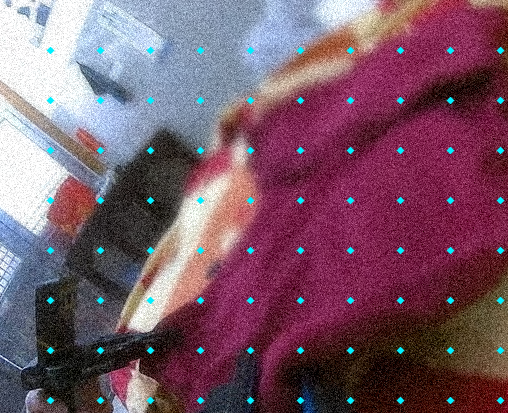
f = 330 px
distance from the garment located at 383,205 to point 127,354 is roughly two hundred sixty-two millimetres
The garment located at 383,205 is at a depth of two hundred thirty-nine millimetres.
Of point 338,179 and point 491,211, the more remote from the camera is point 338,179.
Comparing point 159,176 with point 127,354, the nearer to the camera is point 127,354.
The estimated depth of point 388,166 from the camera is two hundred sixty-two millimetres.
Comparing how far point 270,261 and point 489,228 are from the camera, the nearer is point 489,228.
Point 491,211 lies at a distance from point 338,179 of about one hundred seventy-nine millimetres.
